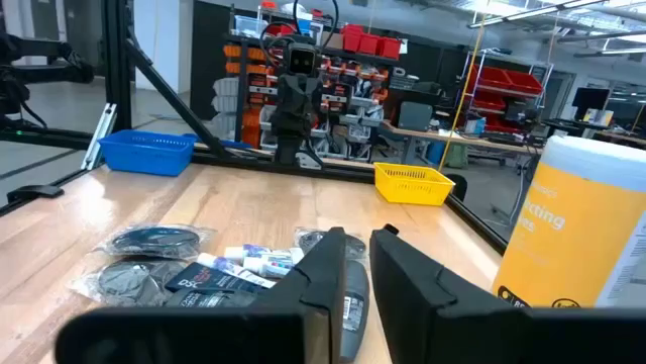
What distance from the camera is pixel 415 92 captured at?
7.023 ft

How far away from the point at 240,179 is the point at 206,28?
7.816 ft

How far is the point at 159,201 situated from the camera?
523 millimetres

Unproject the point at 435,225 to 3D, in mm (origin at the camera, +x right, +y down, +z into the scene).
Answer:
(208, 78, 606)

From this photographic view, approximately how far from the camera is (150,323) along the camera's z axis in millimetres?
35

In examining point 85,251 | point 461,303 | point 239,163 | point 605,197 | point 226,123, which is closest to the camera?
point 461,303

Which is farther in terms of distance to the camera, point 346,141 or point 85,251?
point 346,141

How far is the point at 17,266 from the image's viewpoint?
0.337 meters

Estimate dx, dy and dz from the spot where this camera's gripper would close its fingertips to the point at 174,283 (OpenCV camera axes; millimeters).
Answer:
(-162, 82, 222)

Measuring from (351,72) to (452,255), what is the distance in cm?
176.1

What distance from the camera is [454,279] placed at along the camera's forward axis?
6.8 centimetres

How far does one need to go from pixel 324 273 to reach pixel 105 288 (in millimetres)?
338

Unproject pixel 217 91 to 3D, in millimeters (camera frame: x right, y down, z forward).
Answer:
(-785, -686, 2425)

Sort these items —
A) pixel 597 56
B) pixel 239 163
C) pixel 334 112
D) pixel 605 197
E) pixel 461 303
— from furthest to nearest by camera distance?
pixel 597 56 > pixel 334 112 > pixel 239 163 > pixel 605 197 > pixel 461 303

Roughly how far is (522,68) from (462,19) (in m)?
0.984

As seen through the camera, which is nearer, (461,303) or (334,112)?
(461,303)

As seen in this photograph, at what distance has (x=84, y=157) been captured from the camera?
25.46 inches

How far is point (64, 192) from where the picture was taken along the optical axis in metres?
0.500

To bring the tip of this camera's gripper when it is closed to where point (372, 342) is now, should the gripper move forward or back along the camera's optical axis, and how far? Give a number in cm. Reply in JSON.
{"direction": "forward", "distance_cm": 20.9}

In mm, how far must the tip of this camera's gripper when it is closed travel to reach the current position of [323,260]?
32

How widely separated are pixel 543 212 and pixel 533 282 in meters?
0.073

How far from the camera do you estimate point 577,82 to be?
3.926 meters

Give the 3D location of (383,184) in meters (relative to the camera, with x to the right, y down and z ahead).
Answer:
(0.126, 0.001, 0.694)

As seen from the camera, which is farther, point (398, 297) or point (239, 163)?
point (239, 163)

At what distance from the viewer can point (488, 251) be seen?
54.7cm

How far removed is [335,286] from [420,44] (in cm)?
400.1

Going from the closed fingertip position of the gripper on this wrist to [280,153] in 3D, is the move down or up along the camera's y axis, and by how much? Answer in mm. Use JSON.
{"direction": "up", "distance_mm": 89}
